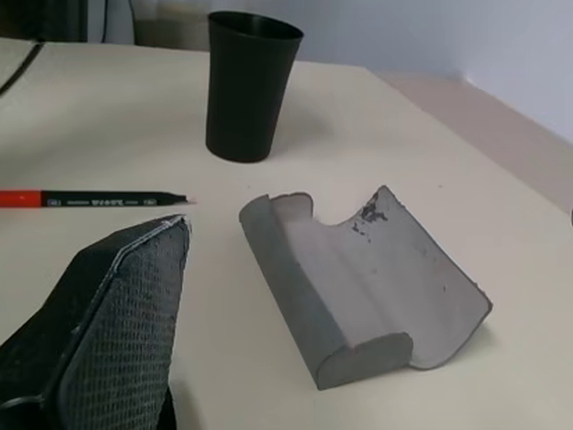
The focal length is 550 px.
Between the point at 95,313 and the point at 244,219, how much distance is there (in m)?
0.319

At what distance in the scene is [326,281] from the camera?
0.360m

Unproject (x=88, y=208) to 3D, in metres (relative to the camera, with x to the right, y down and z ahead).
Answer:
(-0.133, -0.005, 0.385)

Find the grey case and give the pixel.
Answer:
(362, 285)

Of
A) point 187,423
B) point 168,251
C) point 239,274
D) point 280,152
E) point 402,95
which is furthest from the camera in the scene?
point 402,95

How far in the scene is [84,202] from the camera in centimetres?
38.4

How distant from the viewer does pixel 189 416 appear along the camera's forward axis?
258 millimetres

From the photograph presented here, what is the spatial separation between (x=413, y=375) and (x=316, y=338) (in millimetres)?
62

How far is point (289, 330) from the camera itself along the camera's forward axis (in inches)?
12.50

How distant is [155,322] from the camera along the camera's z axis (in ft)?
0.278

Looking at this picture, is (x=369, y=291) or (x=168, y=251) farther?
(x=369, y=291)

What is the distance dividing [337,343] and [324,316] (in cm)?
1.8

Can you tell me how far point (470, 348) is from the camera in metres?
0.329

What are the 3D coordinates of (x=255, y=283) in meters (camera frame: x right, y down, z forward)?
(-0.019, 0.042, 0.349)

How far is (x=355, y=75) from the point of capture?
0.804 m

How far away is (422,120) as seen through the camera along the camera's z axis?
0.693 m

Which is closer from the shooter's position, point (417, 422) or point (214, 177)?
point (417, 422)
